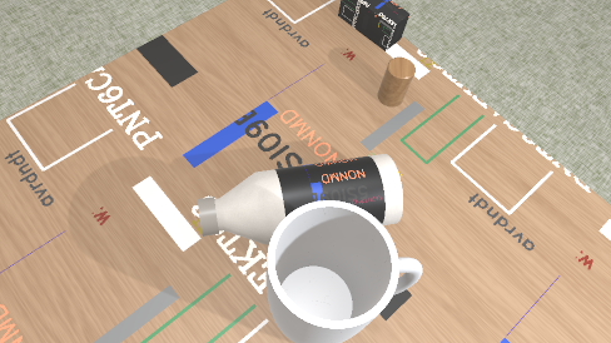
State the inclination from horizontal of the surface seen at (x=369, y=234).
90 degrees.
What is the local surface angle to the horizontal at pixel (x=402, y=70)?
2 degrees.
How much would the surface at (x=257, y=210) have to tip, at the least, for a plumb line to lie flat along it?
52 degrees.
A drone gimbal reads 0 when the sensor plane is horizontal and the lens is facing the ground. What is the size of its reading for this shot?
29 degrees.
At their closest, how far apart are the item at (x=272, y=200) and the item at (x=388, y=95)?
0.082 metres.
